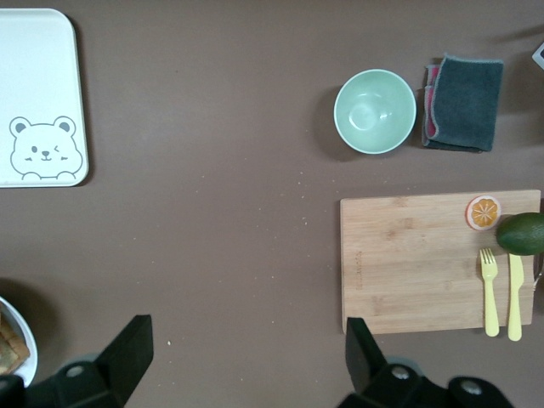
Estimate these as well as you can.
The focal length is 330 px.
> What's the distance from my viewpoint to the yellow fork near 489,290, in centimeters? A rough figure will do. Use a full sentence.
The yellow fork near 489,290 is at a depth of 56 centimeters.
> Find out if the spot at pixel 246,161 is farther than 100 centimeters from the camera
No.
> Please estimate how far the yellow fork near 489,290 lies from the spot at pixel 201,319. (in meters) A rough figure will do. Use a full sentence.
The yellow fork near 489,290 and the spot at pixel 201,319 are 0.50 meters apart.
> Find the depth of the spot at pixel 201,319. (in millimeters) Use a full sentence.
The estimated depth of the spot at pixel 201,319 from the camera is 577 millimeters.
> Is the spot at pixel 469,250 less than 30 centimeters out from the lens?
No.
